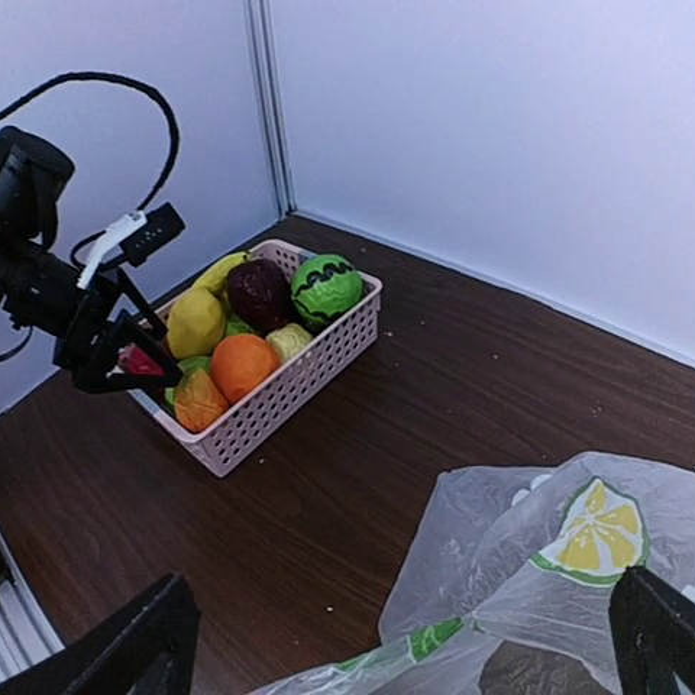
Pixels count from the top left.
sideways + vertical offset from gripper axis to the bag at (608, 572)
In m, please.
0.075 meters to the right, 0.051 meters down
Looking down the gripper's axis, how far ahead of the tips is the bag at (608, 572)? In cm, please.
4.6 centimeters
